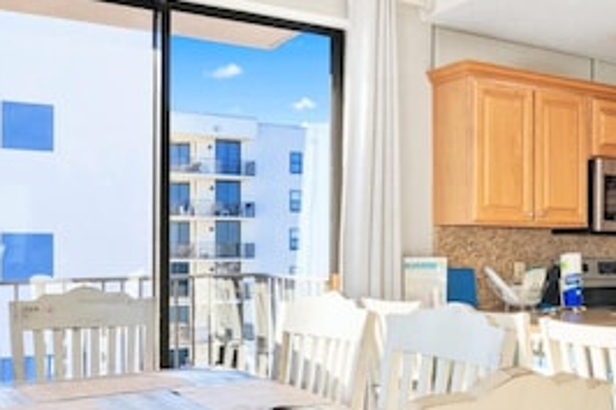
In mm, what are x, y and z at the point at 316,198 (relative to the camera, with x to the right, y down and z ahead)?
(57, -29, 3942)

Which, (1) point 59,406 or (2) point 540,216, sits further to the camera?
(2) point 540,216

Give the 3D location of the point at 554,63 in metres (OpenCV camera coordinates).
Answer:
(1.45, -0.82, 4.36)

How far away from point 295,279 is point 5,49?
1643 mm

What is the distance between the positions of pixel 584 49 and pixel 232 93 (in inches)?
79.6

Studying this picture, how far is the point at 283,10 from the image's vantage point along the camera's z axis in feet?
12.0

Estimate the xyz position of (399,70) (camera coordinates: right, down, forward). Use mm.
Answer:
(475, -671, 3878)

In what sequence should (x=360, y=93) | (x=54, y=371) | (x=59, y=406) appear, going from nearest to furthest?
(x=59, y=406)
(x=54, y=371)
(x=360, y=93)

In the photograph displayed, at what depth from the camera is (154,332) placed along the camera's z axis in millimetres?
2997

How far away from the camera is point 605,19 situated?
3728mm

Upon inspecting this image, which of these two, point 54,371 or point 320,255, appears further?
point 320,255

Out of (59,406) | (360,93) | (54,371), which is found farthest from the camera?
(360,93)

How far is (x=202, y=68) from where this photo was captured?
3.83m

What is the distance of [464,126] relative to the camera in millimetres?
3794

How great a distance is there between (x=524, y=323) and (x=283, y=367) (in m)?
0.82

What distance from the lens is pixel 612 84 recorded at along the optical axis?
4.51 metres

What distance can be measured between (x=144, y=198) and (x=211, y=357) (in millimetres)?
1136

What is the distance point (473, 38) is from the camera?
13.5ft

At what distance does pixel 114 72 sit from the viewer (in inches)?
152

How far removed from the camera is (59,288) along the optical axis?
3.80 meters

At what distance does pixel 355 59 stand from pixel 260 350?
1575mm

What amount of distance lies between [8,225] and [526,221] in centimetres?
246
